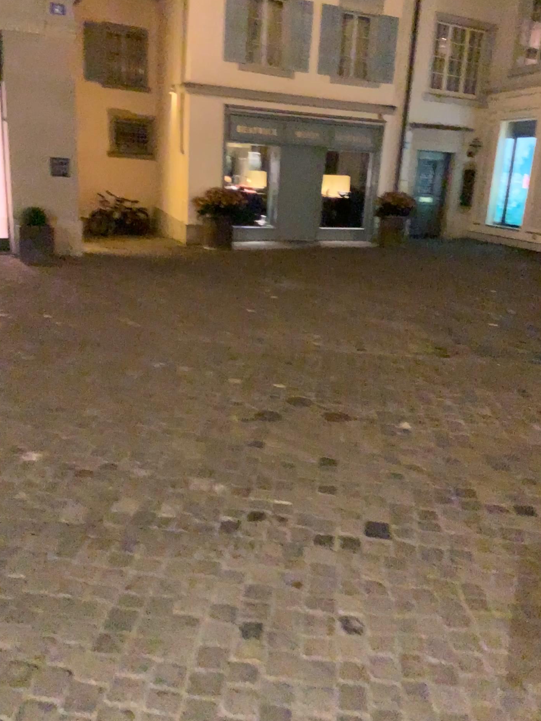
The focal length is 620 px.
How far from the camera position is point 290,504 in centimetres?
277

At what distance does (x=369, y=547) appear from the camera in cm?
249

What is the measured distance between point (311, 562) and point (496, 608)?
67 cm

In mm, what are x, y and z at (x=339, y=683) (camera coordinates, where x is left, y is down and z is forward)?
(-201, 933, 1795)

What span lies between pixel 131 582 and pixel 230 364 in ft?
8.33

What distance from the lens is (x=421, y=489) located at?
2.95 meters

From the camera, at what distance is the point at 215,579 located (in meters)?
2.24

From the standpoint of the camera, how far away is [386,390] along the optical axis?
166 inches

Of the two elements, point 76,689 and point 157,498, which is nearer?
point 76,689

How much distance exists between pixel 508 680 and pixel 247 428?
1947 millimetres

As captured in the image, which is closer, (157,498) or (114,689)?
(114,689)

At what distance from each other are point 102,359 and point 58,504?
200cm

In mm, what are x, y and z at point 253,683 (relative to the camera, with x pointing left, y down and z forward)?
(50, 923, 1777)

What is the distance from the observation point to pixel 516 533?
2.64 meters

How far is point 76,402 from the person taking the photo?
373 cm

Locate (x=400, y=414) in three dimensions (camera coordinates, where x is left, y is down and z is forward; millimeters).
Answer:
(-808, 333, 3827)

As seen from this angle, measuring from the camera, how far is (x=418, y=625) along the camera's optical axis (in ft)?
6.74

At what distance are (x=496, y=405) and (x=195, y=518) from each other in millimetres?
2334

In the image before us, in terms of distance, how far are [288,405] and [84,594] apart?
1975 mm

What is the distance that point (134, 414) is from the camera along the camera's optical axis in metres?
3.63
